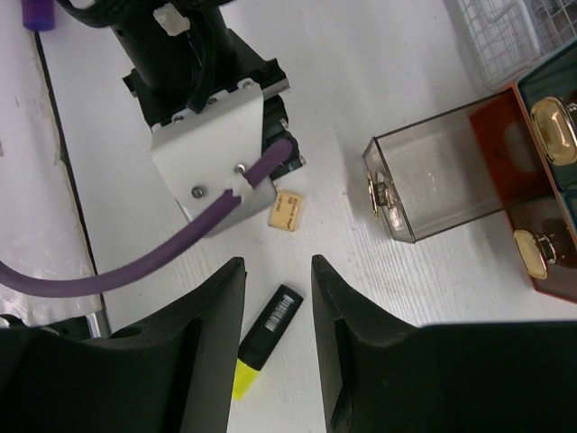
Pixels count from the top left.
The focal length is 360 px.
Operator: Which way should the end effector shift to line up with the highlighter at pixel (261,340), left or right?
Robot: left
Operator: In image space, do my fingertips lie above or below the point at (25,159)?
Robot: below
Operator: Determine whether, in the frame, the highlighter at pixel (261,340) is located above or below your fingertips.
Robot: below
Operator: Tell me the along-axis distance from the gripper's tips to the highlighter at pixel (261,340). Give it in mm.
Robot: 34 millimeters
